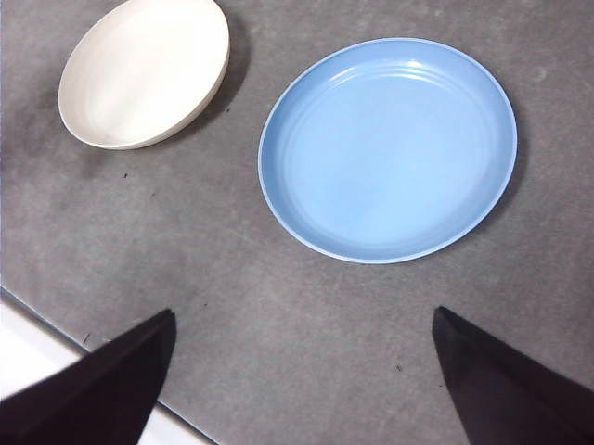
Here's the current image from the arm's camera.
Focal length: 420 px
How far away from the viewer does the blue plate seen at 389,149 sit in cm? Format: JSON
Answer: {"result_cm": 34.9}
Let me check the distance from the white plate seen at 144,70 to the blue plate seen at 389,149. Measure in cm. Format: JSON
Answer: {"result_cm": 29.0}
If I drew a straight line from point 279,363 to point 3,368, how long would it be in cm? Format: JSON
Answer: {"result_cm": 26.2}
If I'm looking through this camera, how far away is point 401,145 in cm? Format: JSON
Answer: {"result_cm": 34.7}
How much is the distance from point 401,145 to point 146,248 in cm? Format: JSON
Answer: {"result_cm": 24.4}
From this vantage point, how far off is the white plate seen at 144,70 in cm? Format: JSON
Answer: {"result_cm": 46.0}
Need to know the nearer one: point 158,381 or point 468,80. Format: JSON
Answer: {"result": "point 158,381"}
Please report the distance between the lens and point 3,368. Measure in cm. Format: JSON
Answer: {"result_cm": 37.6}
